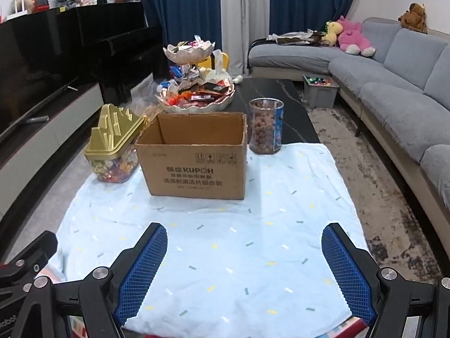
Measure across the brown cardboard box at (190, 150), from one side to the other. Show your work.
True span ≈ 20.4 cm
Edge pixels: (189, 197), (192, 114)
Span in the image = √((192 - 189)² + (197 - 114)²) = 83 px
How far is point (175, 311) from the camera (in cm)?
31.6
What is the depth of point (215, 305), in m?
0.329
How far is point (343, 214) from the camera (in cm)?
47.6
